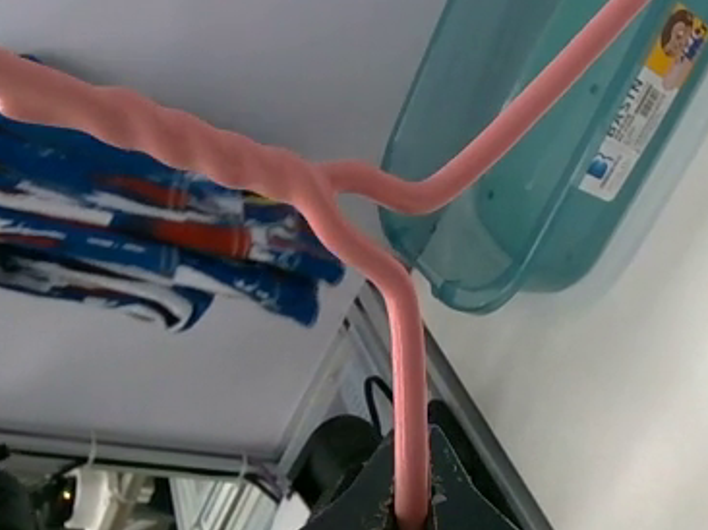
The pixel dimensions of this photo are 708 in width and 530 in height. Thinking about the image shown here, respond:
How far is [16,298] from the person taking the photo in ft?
2.40

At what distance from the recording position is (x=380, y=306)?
0.80m

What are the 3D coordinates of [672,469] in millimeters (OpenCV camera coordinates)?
(198, 127, 446)

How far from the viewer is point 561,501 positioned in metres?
0.52

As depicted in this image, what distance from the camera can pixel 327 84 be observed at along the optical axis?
0.71 metres

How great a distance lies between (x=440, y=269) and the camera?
0.60 meters

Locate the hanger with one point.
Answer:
(202, 153)

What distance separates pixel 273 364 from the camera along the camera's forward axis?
0.86m

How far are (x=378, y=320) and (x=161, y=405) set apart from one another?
0.26 m

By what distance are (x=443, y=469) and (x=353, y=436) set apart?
1.451ft

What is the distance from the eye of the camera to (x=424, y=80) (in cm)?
67.0

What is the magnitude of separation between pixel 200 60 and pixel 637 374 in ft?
1.45

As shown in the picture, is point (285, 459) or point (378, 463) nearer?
point (378, 463)

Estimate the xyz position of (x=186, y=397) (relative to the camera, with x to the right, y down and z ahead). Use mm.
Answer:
(-182, 146, 843)

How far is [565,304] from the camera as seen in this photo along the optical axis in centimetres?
56.3

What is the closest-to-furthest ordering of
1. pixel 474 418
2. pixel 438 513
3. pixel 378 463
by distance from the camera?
1. pixel 438 513
2. pixel 378 463
3. pixel 474 418

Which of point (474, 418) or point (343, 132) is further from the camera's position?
point (343, 132)

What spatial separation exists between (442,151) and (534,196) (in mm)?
113
